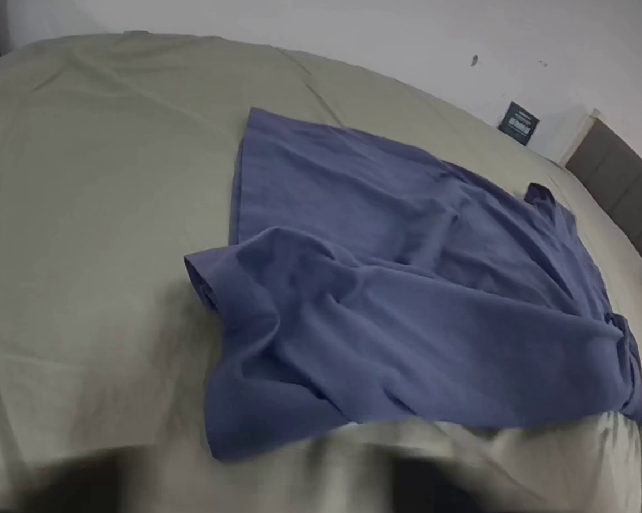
lens-to-pixel column 204, row 385 distance: 13 cm
lens-to-pixel column 264, row 41 distance: 56 cm
pixel column 314, row 95 depth estimate: 40 cm
distance camera to pixel column 53, row 206: 15 cm
farther target (pixel column 287, row 69, pixel column 443, row 187): Pixel column 287, row 69
depth to pixel column 81, row 405: 10 cm
Euclidean pixel column 204, row 385–pixel column 264, row 41: 67 cm
line length pixel column 287, row 69 to pixel column 81, row 405: 51 cm
